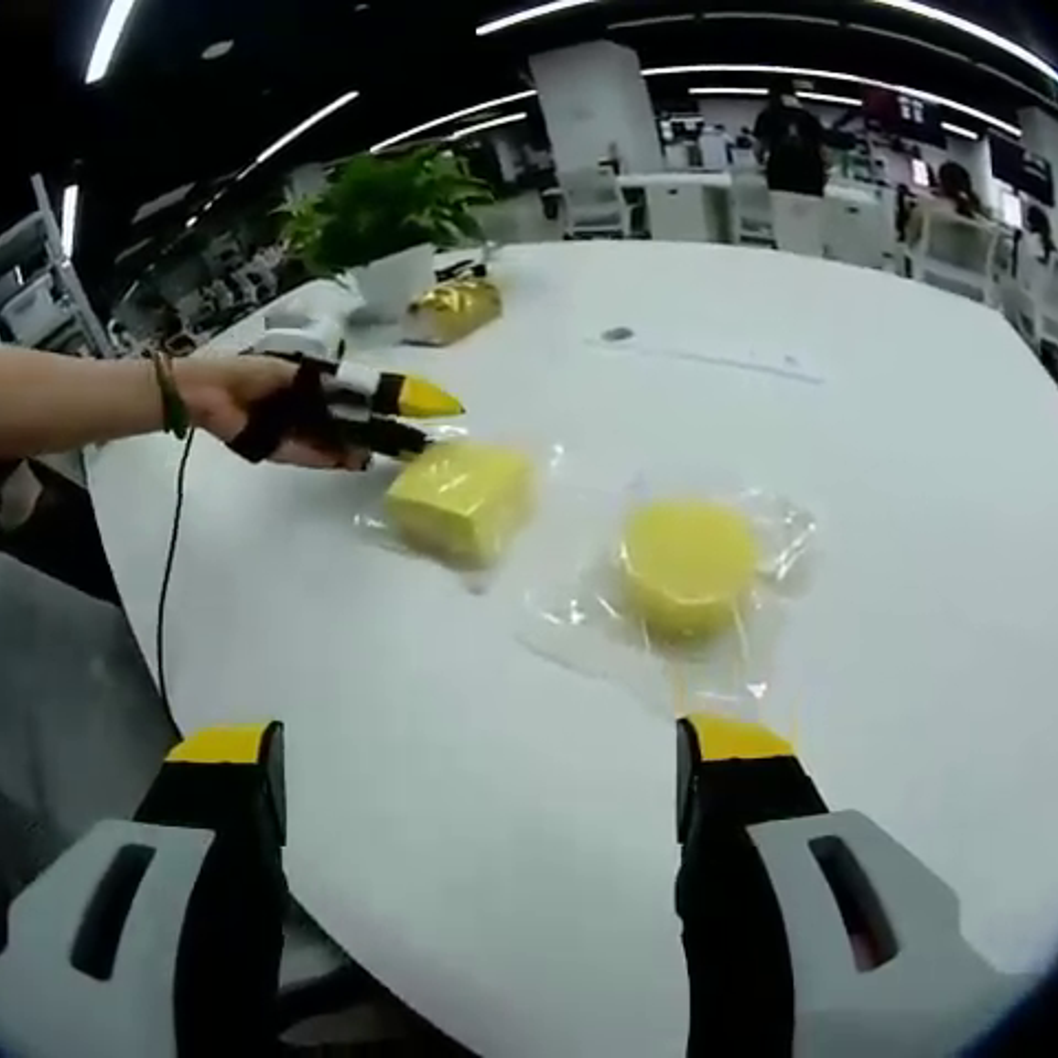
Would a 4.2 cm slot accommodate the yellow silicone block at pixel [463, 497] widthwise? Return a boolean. false
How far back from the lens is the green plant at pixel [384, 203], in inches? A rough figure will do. approximately 24 in
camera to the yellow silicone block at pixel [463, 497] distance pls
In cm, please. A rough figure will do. approximately 30 cm
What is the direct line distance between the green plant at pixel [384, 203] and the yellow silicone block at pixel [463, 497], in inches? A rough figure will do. approximately 24 in
